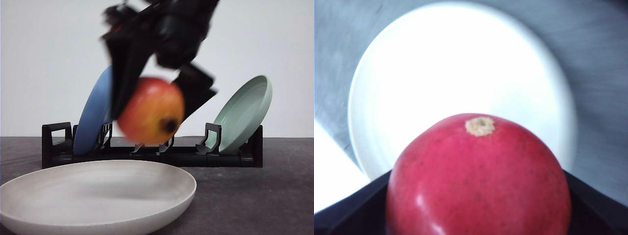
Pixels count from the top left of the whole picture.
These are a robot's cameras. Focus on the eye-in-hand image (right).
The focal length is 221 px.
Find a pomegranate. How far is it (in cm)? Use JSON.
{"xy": [478, 181], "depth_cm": 6.5}
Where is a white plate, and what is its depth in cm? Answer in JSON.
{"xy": [461, 64], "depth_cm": 20.3}
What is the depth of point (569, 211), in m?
0.078
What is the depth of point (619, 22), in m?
0.172
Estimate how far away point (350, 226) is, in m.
0.066
